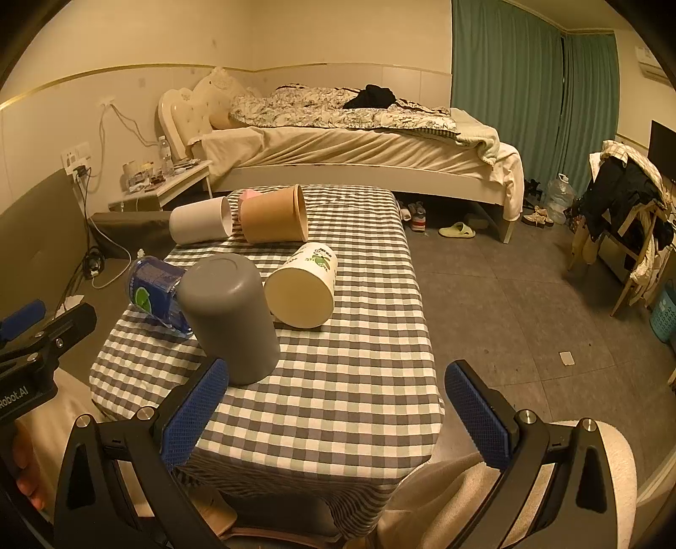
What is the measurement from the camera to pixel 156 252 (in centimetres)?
73.1

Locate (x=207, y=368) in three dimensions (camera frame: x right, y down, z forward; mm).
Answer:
(-51, 33, 89)

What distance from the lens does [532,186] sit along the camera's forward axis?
2.335 meters

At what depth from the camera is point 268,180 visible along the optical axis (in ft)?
4.290

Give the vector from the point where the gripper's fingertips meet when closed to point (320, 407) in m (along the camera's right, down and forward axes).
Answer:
(-0.015, 0.066, 0.070)

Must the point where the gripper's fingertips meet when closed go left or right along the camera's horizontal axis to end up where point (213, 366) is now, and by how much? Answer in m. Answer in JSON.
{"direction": "left", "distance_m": 0.050}

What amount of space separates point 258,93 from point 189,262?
2.716 metres

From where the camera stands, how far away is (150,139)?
3.385 feet

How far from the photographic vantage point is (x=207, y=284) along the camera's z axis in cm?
16.8

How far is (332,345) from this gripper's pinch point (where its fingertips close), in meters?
0.124

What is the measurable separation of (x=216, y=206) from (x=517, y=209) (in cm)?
152.6

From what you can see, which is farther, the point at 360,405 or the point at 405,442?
the point at 360,405

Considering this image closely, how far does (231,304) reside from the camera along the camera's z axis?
0.538ft

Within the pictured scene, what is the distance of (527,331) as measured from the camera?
0.869 m

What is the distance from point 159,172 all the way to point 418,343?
53.77 inches

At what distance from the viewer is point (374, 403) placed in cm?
20.2

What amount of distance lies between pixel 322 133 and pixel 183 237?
3.494ft

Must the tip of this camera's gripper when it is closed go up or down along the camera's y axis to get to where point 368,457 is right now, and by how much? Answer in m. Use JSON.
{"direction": "down", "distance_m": 0.095}

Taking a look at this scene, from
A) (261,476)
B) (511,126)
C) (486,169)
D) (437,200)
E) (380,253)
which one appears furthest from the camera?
(511,126)

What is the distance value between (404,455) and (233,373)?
0.509 ft

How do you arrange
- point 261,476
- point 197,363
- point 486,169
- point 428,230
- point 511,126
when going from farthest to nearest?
point 511,126
point 428,230
point 486,169
point 197,363
point 261,476

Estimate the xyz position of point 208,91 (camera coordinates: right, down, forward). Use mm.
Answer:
(-937, -1400, 1336)

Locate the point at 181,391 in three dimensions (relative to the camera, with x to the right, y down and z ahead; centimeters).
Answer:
(-5.4, 3.7, 7.3)

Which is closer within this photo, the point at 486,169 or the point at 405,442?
the point at 405,442

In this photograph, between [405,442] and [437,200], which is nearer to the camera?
[405,442]

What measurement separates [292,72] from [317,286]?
2876 mm

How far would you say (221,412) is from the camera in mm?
189
